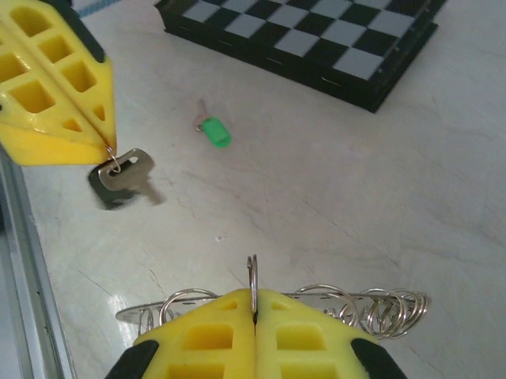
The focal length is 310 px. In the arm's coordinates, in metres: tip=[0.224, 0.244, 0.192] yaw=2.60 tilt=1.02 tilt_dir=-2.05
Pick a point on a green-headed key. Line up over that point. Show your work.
Green-headed key: pixel (214, 131)
Spot straight below the gripper: (277, 353)
Gap right in the image ≈ -0.060 m
Gap up in the image ≈ 0.232 m
Image right, in the arm's axes = (cos(yaw), sin(yaw)) = (cos(2.60), sin(2.60)) = (-0.857, 0.516)
Image up, in the arm's axes = (-sin(yaw), cos(yaw)) = (-0.516, -0.857)
Move = gap right × image right + gap up × image up = -0.060 × (-0.857, 0.516) + 0.232 × (-0.516, -0.857) = (-0.068, -0.230) m
Goal = tip + move = (0.224, 0.244) + (-0.068, -0.230) = (0.156, 0.014) m
Length of the move = √((-0.068)² + (-0.230)²) = 0.240 m
Lined up before the move (within 0.02 m)? 0.240 ≥ 0.02, so no
